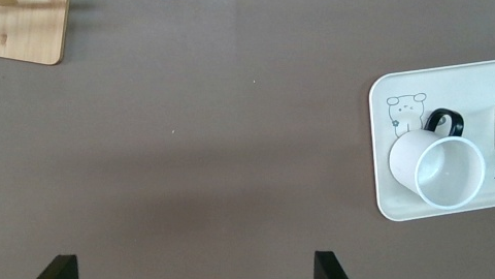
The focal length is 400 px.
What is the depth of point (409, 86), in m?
0.571
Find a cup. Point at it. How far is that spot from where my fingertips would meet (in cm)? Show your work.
Where the fingertips would meet: pixel (198, 262), depth ≈ 16.4 cm
Cup: pixel (443, 168), depth ≈ 58.6 cm
Forward = object depth - fingertip depth = 58.6 - 16.4 = 42.2 cm
Right of the fingertips ≈ 33.5 cm
Down from the fingertips ≈ 2.3 cm
Distance = sqrt(forward^2 + right^2 + down^2) = sqrt(42.2^2 + 33.5^2 + 2.3^2) = 53.9 cm
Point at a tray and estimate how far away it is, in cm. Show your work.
Pixel: (469, 88)
Opposite edges: (455, 65), (474, 209)
Size in the image = sqrt((474 - 455)^2 + (209 - 65)^2) = 145 px
Physical size ≈ 22.2 cm
Distance = focal length * physical size / size in the image = 400 * 22.2 / 145 = 61.2 cm
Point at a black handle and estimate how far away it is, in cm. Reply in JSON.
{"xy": [458, 121], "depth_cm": 51.6}
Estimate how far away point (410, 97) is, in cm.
57.4
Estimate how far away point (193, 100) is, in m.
0.554
